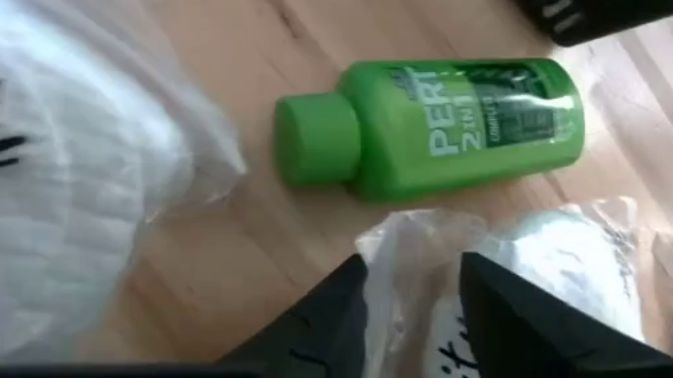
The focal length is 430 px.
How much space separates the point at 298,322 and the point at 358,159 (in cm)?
4.7

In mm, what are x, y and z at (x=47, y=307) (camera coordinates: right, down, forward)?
(-45, 19, 72)

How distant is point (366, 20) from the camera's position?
13.9 centimetres

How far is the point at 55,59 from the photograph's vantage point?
7.3cm

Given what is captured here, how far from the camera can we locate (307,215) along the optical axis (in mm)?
118

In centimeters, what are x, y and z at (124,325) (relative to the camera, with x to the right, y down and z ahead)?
(-4.6, 3.0, 9.8)

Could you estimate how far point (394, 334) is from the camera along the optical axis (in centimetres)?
10.7

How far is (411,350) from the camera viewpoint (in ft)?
0.356

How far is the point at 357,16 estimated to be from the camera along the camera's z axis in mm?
138

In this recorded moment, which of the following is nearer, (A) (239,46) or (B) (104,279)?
(B) (104,279)

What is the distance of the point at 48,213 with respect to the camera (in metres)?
0.068

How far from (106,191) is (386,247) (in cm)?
6.5

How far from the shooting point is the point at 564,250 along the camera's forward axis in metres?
0.125

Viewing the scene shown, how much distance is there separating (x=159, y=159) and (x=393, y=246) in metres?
0.061

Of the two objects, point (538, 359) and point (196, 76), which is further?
point (196, 76)

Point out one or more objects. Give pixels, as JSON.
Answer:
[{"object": "white packet", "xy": [530, 274]}]

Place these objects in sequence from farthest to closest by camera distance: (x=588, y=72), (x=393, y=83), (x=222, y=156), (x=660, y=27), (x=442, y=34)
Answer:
(x=660, y=27)
(x=588, y=72)
(x=442, y=34)
(x=393, y=83)
(x=222, y=156)

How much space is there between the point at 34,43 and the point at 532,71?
121 mm
